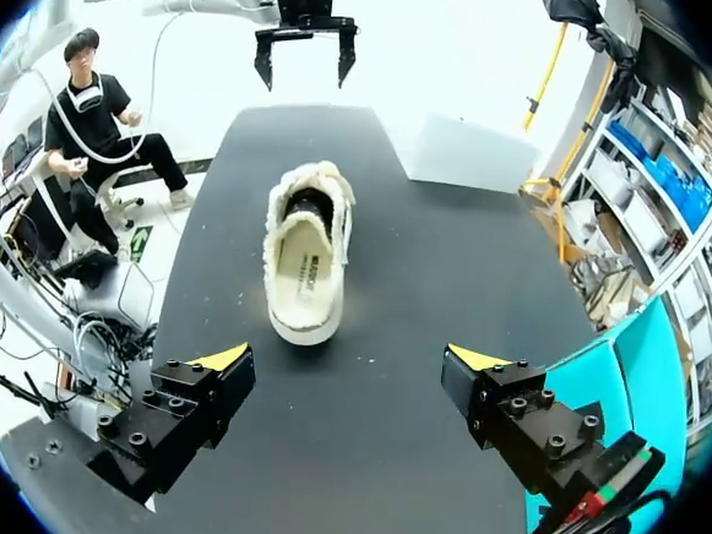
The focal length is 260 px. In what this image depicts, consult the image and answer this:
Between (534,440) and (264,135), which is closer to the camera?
(534,440)

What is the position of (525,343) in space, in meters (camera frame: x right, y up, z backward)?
(0.234, -0.107, -0.291)

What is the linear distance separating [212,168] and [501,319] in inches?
21.79

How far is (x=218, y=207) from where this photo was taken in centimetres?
35.8

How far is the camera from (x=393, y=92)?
4.321 ft

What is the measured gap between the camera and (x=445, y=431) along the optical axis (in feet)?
0.717

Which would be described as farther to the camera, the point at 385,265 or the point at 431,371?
the point at 385,265

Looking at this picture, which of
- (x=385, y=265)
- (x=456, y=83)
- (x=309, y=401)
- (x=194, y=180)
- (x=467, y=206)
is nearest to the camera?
(x=309, y=401)

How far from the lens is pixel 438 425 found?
22.2 centimetres

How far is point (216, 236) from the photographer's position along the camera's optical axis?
32.4 cm

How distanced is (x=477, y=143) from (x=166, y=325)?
0.562 meters

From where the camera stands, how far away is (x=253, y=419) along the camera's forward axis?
7.99 inches

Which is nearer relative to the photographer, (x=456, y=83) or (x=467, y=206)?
(x=467, y=206)

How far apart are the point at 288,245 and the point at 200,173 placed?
172.7 cm

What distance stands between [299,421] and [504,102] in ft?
6.460

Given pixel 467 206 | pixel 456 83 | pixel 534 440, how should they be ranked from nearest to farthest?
pixel 534 440 < pixel 467 206 < pixel 456 83

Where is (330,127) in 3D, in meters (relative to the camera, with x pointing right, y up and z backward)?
(-0.061, 0.335, -0.560)

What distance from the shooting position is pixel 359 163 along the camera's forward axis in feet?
1.559

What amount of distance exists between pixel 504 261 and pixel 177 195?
1649 mm

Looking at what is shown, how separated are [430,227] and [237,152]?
1.338 feet

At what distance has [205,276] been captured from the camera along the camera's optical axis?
28.6 centimetres

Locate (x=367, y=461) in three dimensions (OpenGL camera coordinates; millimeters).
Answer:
(11, -184, -195)

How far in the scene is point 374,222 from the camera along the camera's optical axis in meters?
0.381
